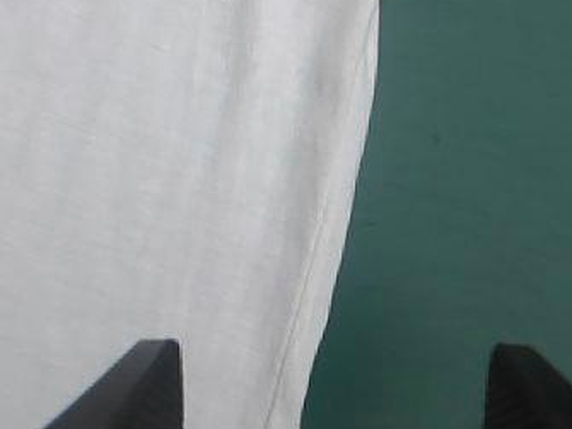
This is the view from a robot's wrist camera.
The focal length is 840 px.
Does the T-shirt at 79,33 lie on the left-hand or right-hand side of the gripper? Left.
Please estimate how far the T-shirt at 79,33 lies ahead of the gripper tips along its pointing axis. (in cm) Around 17.3 centimetres.
